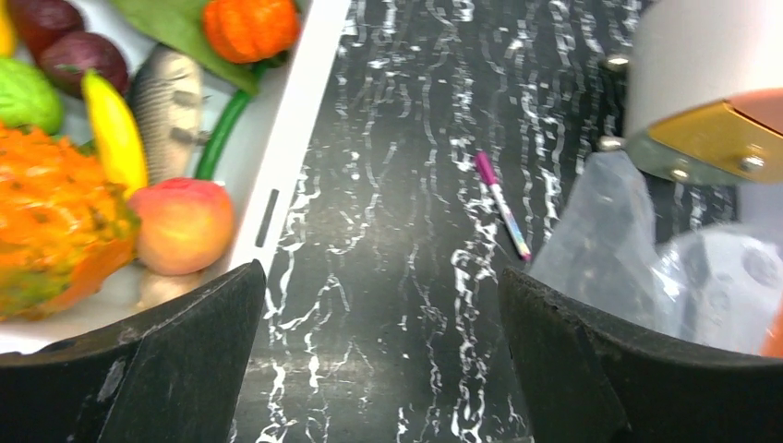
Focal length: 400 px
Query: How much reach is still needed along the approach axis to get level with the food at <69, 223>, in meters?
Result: 0.048 meters
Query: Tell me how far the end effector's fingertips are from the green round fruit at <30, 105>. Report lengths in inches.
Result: 11.7 inches
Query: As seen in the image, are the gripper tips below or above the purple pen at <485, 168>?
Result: Below
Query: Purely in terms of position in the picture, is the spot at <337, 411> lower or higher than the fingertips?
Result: Lower
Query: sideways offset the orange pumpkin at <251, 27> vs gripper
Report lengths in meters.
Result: Left 0.104 meters
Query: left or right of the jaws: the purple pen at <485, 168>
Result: Right
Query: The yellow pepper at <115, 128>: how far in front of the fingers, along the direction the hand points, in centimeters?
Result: 15.5 centimeters
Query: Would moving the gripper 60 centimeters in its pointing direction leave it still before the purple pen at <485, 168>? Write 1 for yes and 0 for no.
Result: 0
